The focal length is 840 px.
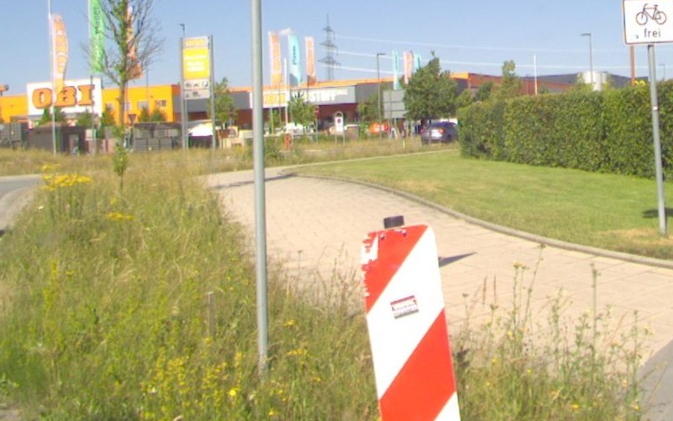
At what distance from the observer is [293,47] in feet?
249

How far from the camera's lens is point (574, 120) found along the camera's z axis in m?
16.9

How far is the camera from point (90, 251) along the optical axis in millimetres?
8561

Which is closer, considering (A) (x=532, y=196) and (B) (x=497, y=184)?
(A) (x=532, y=196)

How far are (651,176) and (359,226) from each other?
635 centimetres

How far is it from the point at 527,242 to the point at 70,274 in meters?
4.29

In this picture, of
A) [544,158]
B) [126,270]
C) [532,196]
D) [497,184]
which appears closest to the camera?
[126,270]

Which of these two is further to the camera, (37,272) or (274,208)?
(274,208)

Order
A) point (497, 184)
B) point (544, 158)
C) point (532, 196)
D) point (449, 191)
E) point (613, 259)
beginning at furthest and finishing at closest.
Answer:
point (544, 158), point (497, 184), point (449, 191), point (532, 196), point (613, 259)

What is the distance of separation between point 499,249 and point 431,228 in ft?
5.63

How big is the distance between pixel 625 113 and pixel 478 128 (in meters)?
8.82

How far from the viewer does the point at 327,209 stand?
1271 centimetres

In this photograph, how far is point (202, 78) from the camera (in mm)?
54391

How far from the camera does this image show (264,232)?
35.4 ft

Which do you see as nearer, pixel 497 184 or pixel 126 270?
pixel 126 270

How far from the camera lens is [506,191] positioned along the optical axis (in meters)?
13.2

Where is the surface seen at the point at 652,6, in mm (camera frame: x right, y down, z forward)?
(3030, -1863, 7637)

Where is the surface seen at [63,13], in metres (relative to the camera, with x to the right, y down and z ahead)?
(-15.12, -10.76, 49.79)

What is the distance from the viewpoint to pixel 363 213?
11.9 meters

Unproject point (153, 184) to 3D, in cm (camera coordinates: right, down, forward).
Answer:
(-310, -47, 1545)

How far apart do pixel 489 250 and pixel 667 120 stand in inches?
257

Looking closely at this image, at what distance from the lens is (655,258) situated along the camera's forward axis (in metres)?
7.23

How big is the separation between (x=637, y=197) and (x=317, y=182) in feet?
24.6
